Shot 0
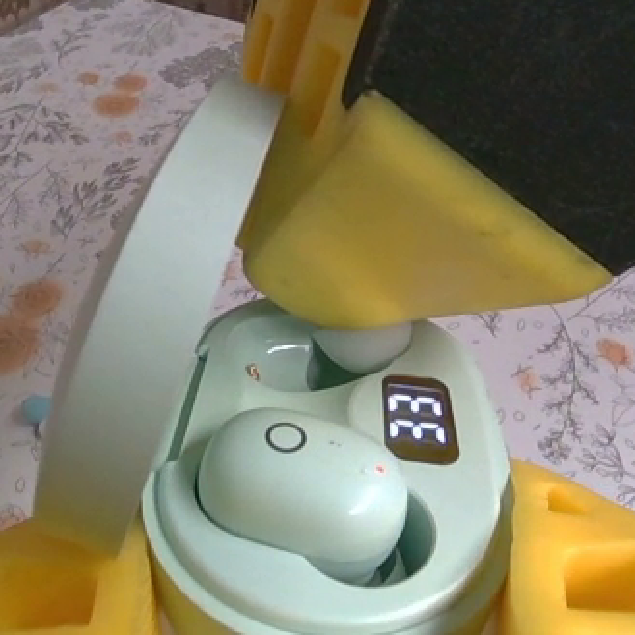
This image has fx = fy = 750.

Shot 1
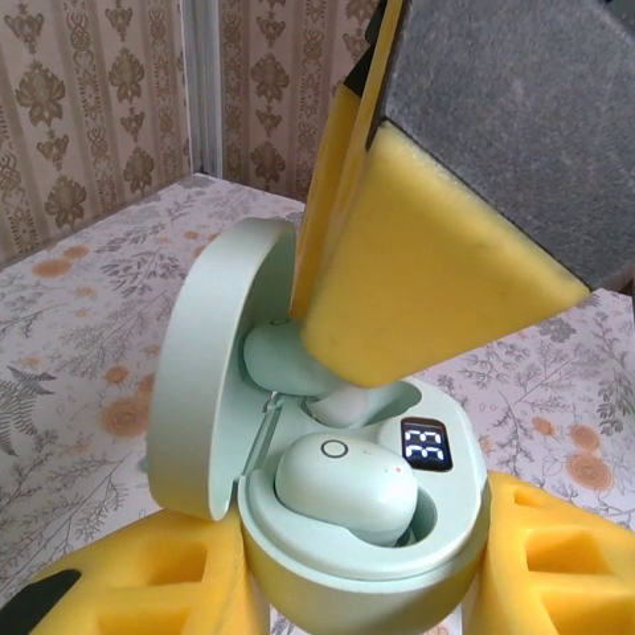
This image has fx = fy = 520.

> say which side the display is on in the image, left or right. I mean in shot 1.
Right
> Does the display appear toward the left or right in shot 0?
Right
